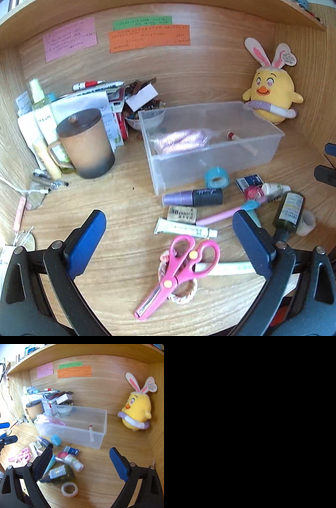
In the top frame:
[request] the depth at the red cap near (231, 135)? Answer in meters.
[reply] 0.345 m
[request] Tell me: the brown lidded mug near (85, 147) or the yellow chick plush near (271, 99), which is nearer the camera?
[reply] the brown lidded mug
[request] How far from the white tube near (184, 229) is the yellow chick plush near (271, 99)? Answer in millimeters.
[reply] 398 mm
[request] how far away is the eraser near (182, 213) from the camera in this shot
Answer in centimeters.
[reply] 21.5 cm
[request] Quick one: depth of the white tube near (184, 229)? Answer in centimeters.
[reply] 19.5 cm
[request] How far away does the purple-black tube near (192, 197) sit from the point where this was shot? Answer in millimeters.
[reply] 220 mm
